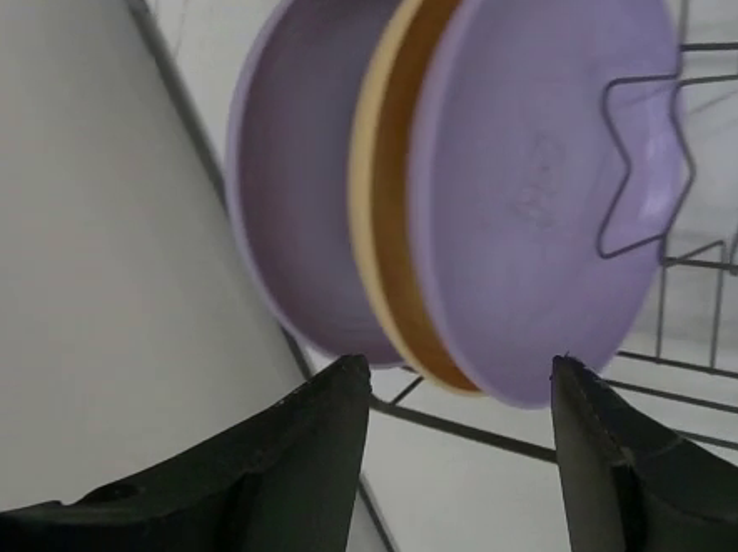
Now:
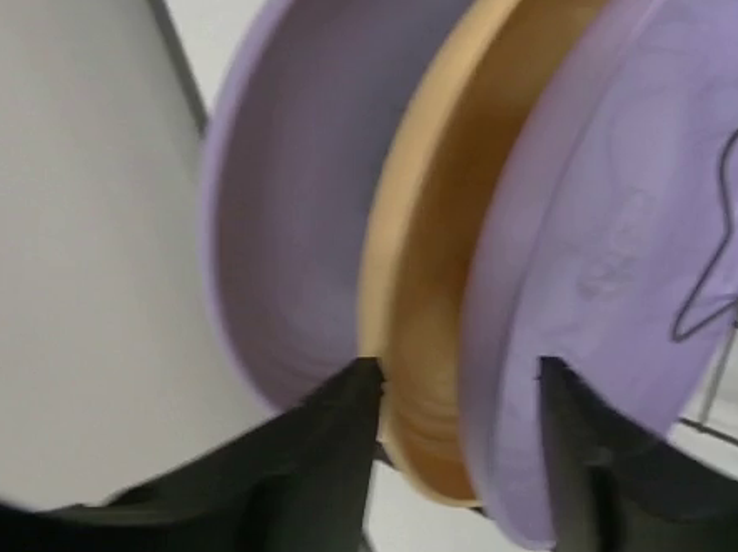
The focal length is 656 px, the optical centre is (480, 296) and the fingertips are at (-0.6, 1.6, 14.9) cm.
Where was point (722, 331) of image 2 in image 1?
[652, 269]
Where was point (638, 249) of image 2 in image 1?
[557, 184]
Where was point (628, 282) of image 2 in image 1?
[554, 211]
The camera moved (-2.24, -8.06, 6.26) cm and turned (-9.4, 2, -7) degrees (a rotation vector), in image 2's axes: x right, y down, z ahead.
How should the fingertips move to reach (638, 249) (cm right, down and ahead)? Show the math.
In image 1: (557, 184)
Lens distortion: small
With the camera's turn undone = (557, 184) rotated by (9.4, -2, 7) degrees = (557, 79)
Parallax in y = 79 - 249 = -170 px
Pixels from centre = 79 - 296 = -217 px
Depth = (focal length · move down - pixels from centre · move ahead) / parallax = (656 · (-8.06) - (-217) · 6.26) / (-170) = (-5287.36 - (-1358.42)) / (-170) = -3928.94 / (-170) = 23.1 cm
Right of the camera = (x - centre x) · depth / focal length = (638 - 480) · 23.1 / 656 = 5.6 cm
Down from the camera = (y - centre y) · depth / focal length = (249 - 296) · 23.1 / 656 = -1.7 cm
From the fingertips = (right, down, depth) - fingertips = (5.6, -1.7, 23.1) - (-0.6, 1.6, 14.9) = (6.2, -3.3, 8.2) cm
Is that point where the fingertips would close? no
